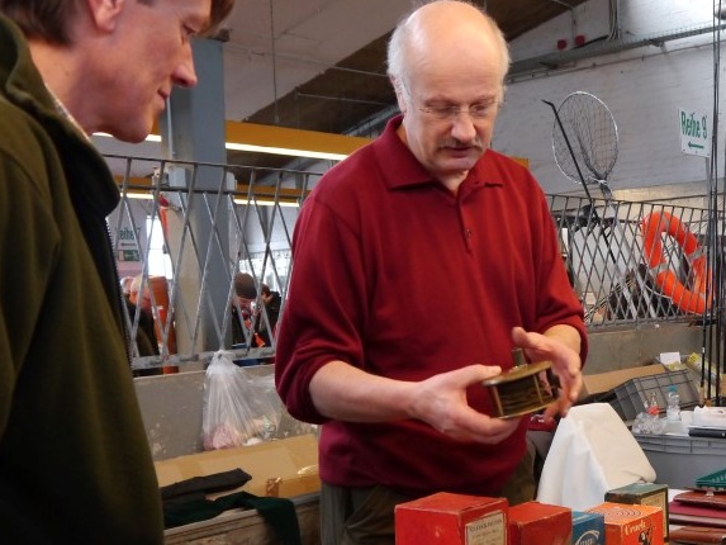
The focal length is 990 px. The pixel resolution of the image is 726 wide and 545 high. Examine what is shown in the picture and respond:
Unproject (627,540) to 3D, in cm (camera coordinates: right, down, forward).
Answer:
(42, 42, 152)

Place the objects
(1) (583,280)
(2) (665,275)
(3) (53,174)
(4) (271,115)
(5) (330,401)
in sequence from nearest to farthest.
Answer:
(3) (53,174), (5) (330,401), (2) (665,275), (1) (583,280), (4) (271,115)

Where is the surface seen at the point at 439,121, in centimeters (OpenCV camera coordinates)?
(12, -24, 160)

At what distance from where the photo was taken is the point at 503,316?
1.65m

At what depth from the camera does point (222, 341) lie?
12.1ft

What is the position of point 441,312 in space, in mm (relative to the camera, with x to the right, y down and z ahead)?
(126, 64, 1573)

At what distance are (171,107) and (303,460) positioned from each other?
3730 millimetres

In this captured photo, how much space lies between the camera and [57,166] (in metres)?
0.80

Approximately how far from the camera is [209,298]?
391 cm

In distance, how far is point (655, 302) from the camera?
240 inches

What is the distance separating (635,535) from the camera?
1533 mm

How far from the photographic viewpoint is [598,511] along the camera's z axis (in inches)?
62.9

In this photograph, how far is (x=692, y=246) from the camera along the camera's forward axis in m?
6.20

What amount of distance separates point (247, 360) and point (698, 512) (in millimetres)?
2401

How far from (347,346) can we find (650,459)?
7.06 feet

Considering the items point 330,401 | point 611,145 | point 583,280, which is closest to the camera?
point 330,401

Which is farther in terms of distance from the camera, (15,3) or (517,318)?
(517,318)

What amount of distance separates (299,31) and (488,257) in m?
8.61

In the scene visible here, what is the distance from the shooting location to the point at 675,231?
20.0 ft

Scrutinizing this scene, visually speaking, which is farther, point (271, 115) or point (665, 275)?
point (271, 115)

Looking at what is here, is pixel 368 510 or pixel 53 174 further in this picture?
pixel 368 510

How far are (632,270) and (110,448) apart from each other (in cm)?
527

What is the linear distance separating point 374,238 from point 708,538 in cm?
75
